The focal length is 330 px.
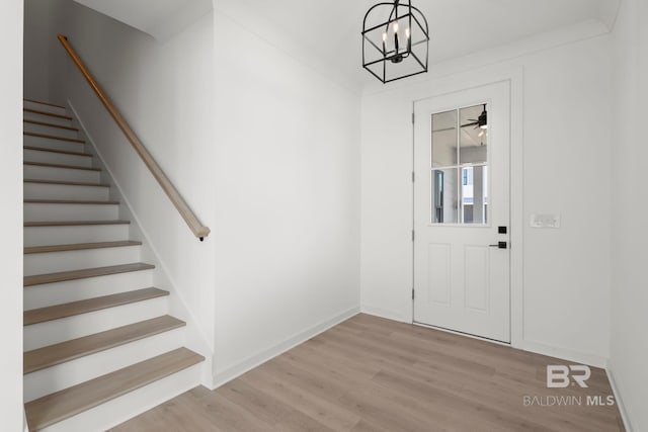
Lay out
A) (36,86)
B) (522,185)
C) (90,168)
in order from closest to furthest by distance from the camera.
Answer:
(522,185) → (90,168) → (36,86)

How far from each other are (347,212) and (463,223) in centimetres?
121

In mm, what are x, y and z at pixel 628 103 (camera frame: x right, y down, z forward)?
(1820, -672, 1964)

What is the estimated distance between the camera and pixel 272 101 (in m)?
2.73

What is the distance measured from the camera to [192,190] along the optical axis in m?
2.42

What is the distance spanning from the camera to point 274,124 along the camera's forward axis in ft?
9.03

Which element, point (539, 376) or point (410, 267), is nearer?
point (539, 376)

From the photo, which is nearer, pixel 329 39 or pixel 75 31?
pixel 329 39

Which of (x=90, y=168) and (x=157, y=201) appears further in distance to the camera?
(x=90, y=168)

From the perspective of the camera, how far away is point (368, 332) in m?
3.29

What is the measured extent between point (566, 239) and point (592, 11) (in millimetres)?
1720

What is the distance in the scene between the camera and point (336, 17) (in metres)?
2.56

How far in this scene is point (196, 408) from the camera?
2035 mm

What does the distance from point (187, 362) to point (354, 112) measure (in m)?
2.98

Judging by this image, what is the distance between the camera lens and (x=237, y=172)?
8.01ft

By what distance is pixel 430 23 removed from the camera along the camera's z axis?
264 centimetres

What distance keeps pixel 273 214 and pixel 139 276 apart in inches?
46.6

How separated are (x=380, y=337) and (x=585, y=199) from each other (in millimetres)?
2079

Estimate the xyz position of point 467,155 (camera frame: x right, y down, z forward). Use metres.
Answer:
(1.39, -0.59, 3.18)

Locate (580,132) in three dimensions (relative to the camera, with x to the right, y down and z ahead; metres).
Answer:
(2.04, -0.67, 2.61)

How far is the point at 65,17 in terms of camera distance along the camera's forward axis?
4.07 meters

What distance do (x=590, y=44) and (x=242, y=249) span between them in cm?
314

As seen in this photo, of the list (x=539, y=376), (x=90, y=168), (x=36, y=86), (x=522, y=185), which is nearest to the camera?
(x=539, y=376)
